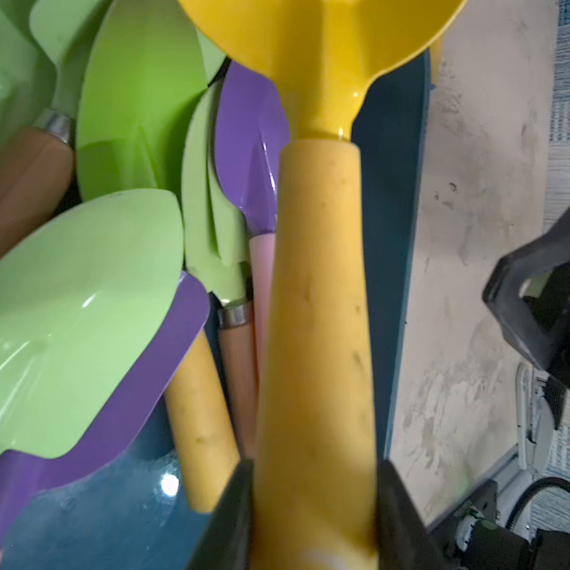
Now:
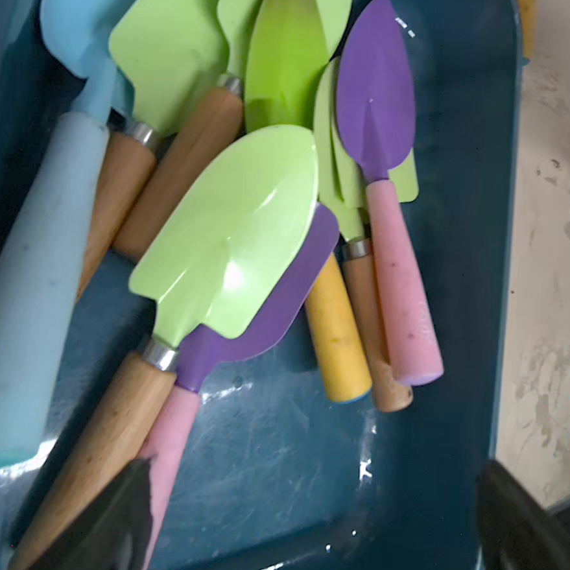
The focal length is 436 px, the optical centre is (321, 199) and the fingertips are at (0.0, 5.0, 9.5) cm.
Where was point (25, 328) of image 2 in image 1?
out of view
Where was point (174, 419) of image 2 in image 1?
out of view
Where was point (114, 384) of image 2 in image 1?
out of view
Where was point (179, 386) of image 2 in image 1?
out of view
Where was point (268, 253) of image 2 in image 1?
[110, 346]
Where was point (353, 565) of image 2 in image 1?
out of view
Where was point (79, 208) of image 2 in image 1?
out of view
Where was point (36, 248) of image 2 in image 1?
out of view
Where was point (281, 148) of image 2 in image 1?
[126, 220]
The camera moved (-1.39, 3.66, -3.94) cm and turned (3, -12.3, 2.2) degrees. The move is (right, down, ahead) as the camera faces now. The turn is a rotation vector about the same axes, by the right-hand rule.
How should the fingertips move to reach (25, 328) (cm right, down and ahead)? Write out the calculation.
In image 1: out of view, so can't triangulate
Estimated depth ≈ 12.2 cm
Right of the camera ≈ -8.3 cm
Down from the camera ≈ 3.4 cm
From the fingertips = (right, down, depth) − fingertips = (-8.3, 3.4, 12.2) − (0.0, 5.0, 9.5) = (-8.3, -1.6, 2.7) cm
Between the fingers? no
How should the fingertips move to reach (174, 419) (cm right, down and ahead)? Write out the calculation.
In image 1: out of view, so can't triangulate
Estimated depth ≈ 18.7 cm
Right of the camera ≈ -6.3 cm
Down from the camera ≈ 8.9 cm
From the fingertips = (right, down, depth) − fingertips = (-6.3, 8.9, 18.7) − (0.0, 5.0, 9.5) = (-6.3, 3.9, 9.2) cm
Between the fingers? no
